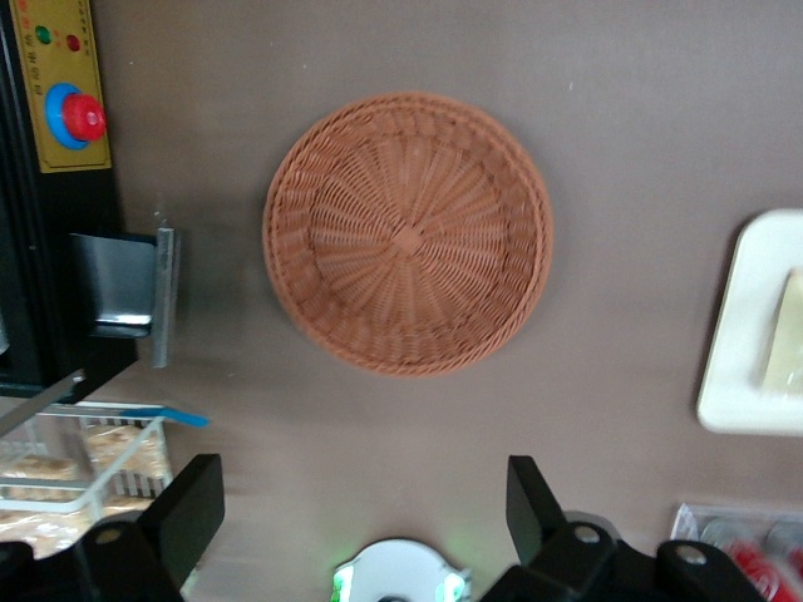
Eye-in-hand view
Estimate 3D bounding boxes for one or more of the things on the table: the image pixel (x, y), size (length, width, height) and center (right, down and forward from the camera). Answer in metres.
1. round wicker basket: [405, 233]; [0.284, 0.282, 0.060]; [0.005, -0.063, 0.522] m

